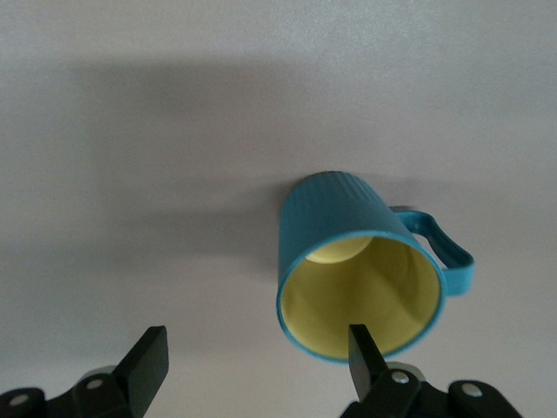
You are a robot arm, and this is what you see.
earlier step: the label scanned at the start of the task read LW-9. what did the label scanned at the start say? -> LW-9
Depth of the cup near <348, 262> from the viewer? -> 252 mm
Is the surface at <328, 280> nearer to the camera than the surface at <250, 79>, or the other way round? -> the surface at <250, 79>
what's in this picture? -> a blue mug with a yellow inside lies on its side on a pale surface, with two black gripper fingers at the bottom edge.
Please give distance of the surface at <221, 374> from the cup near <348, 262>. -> 161 mm
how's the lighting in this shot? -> it's fairly soft and a bit dim, with a blurry shadow on the left.
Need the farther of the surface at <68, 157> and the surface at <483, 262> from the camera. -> the surface at <483, 262>
